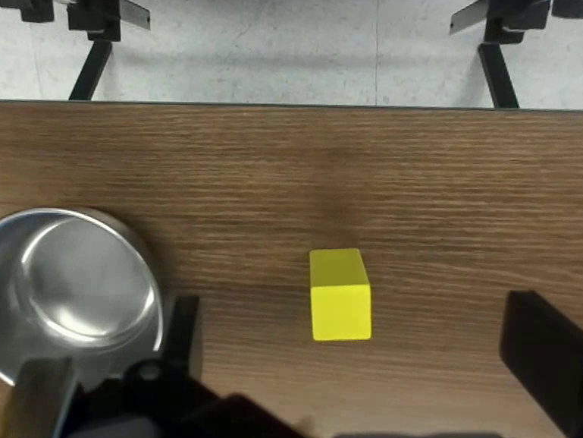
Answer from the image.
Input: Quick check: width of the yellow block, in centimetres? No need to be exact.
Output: 3 cm
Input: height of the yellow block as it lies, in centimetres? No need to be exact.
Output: 6 cm
